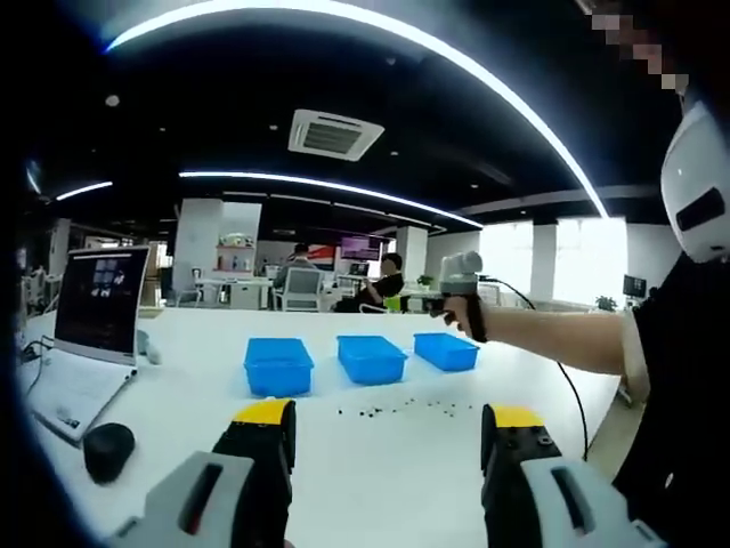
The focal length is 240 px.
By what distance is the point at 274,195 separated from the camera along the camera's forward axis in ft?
14.247

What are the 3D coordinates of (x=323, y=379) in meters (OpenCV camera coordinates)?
(-0.116, 0.165, 0.439)

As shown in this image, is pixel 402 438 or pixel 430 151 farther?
pixel 430 151

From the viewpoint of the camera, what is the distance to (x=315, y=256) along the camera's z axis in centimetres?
507.6

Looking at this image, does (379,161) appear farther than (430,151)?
Yes

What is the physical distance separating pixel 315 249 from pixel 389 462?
5196 mm

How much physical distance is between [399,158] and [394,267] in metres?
1.571

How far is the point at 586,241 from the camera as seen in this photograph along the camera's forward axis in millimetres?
3143

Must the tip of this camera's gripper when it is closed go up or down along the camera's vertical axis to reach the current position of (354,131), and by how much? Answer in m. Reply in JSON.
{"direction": "up", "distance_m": 1.735}

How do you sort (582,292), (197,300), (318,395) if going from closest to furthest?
(318,395)
(197,300)
(582,292)

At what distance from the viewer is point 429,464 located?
22.7 cm

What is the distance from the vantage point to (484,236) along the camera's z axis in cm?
495.0

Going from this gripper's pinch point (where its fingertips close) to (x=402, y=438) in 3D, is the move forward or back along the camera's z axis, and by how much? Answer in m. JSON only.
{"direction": "forward", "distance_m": 0.153}

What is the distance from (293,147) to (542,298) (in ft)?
16.000

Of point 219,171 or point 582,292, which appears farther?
point 582,292

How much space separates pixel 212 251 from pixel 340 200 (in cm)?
282.3

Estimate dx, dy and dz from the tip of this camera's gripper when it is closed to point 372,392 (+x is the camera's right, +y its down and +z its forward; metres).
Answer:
(-0.016, 0.125, 0.287)

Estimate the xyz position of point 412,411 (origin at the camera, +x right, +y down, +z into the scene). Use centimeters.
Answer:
(4.7, 18.7, 35.2)

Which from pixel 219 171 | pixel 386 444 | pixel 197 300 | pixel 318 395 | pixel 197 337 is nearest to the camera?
pixel 386 444

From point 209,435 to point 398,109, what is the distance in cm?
255.4

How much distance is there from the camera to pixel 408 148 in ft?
8.390

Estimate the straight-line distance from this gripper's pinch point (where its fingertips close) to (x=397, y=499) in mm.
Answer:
156

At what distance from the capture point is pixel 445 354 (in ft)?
1.783

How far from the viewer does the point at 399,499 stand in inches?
6.71

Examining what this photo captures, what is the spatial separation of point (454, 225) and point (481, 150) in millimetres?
2713

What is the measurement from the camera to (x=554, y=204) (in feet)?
10.162

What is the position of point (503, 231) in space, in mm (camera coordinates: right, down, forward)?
(2606, -1372, 4599)
